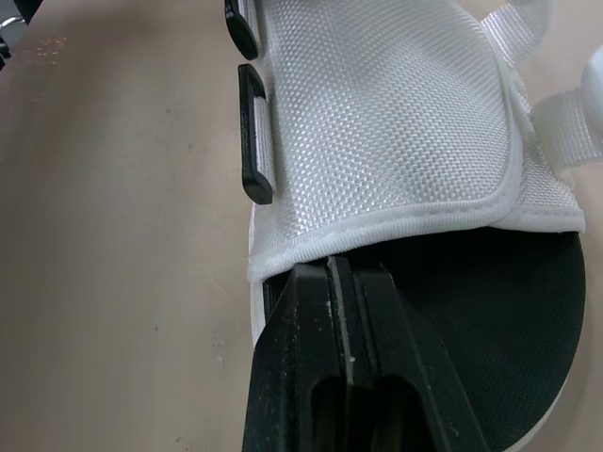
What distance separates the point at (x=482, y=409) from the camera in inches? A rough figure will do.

4 in

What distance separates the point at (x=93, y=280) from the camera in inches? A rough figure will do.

6 in

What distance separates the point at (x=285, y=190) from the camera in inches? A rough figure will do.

4 in

